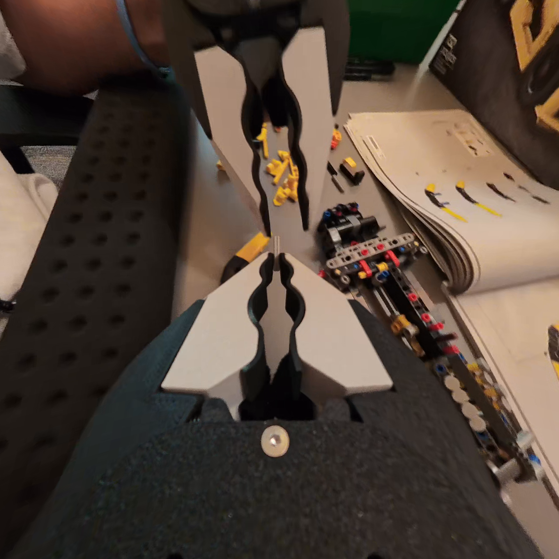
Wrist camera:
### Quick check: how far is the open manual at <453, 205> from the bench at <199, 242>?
0.250 metres

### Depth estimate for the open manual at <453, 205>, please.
0.235 metres

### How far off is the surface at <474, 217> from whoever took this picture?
0.220 metres

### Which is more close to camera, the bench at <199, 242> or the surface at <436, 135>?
the bench at <199, 242>

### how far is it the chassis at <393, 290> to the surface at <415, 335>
0.037 metres

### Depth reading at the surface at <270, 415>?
0.161 metres

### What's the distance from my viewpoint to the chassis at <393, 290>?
0.184 metres

